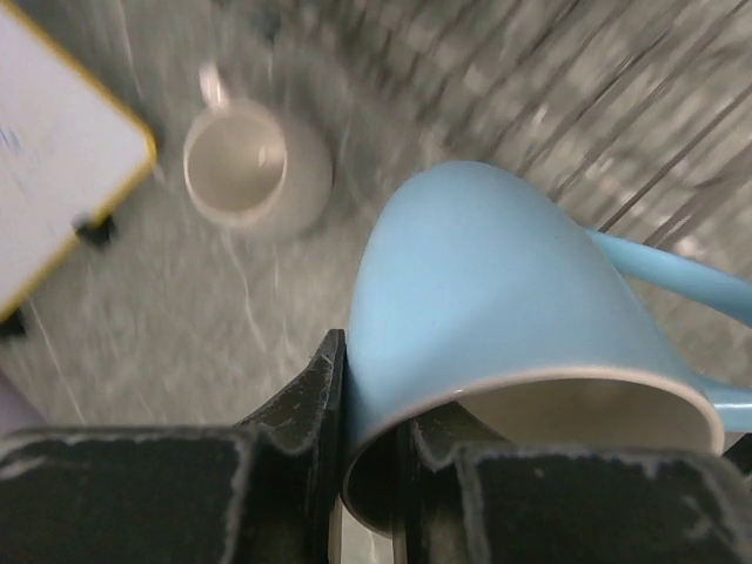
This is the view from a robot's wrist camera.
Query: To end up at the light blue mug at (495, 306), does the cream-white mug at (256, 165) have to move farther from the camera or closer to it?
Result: closer
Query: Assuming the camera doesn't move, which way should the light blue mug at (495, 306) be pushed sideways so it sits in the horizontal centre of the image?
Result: left
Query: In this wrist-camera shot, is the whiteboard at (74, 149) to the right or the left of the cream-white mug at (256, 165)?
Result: left
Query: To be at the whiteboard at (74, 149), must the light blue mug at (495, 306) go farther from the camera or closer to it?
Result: farther
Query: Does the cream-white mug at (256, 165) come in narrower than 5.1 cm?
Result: no
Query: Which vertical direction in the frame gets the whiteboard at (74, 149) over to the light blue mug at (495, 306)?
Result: down
